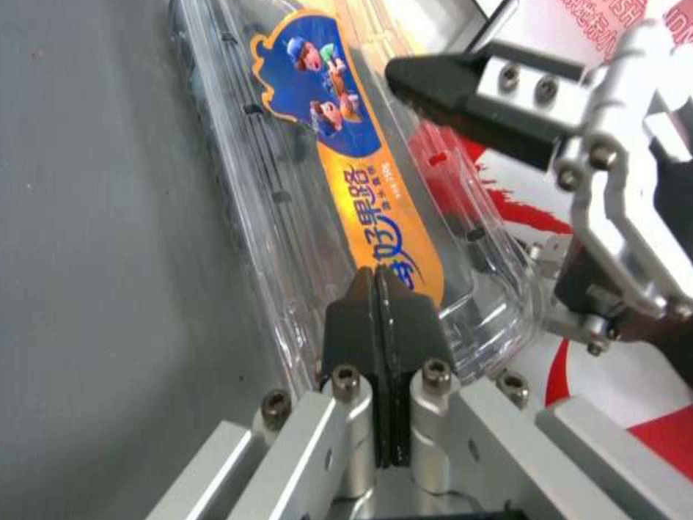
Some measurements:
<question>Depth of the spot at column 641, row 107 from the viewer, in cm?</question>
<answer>8.2 centimeters</answer>
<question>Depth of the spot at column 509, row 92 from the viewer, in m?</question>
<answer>0.099 meters</answer>
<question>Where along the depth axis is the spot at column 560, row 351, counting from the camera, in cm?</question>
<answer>24.2 centimeters</answer>
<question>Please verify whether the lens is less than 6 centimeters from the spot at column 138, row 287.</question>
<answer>no</answer>
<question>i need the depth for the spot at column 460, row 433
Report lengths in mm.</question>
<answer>78 millimeters</answer>
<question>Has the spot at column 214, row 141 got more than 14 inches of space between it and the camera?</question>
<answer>no</answer>
